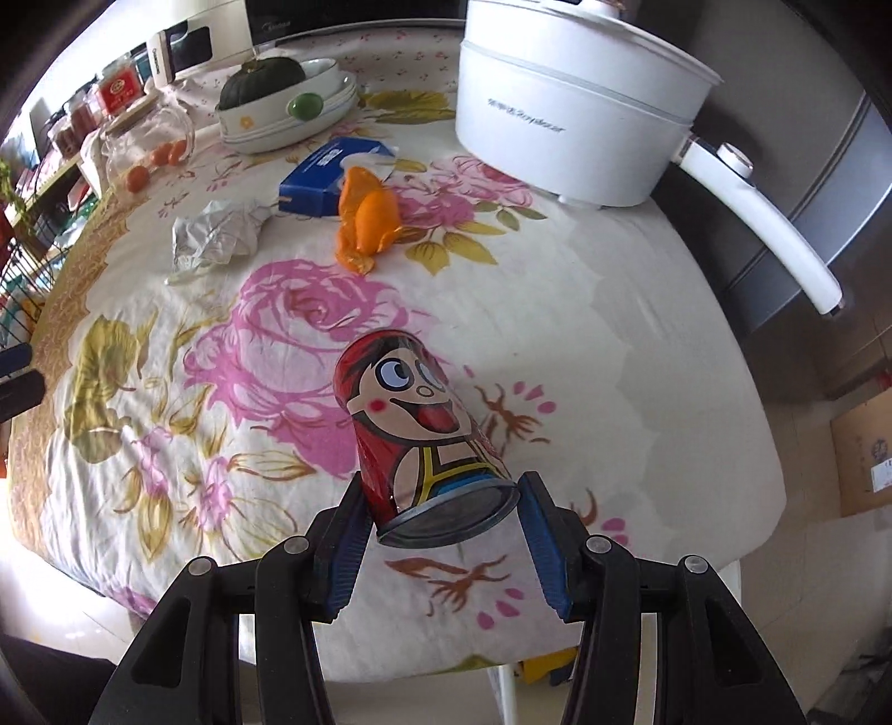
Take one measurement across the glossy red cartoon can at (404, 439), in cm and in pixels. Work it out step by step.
Actual size ≈ 4.1 cm
Endpoints: (358, 454), (473, 419)
Size in pixels = √((473 − 358)² + (454 − 419)²) = 120 px
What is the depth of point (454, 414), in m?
0.115
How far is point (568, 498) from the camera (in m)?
0.164
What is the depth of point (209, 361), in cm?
18.5
